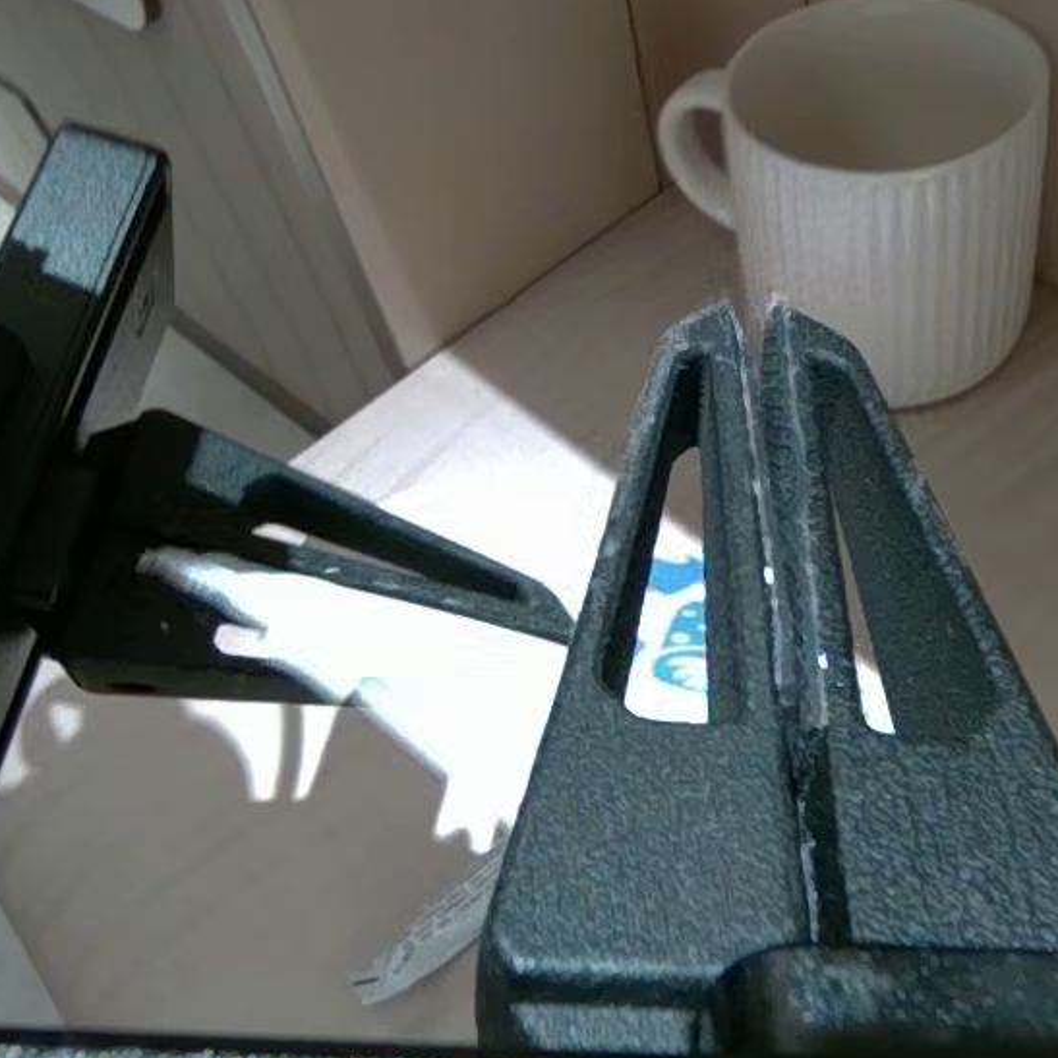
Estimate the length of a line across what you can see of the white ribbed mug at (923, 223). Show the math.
Actual size ~ 12.5 cm
Opposite edges: (795, 12), (1005, 357)
Size in pixels = sqrt((1005 - 795)**2 + (357 - 12)**2) = 404 px
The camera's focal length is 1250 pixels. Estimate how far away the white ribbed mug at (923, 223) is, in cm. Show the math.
Distance from the camera = focal length * actual size / size in pixels = 1250 * 12.5 / 404 = 38.7 cm
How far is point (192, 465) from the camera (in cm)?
17.9
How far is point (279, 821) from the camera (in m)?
0.331
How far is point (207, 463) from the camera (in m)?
0.181
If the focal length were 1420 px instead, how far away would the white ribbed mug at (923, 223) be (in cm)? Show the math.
Distance from the camera = focal length * actual size / size in pixels = 1420 * 12.5 / 404 = 43.9 cm
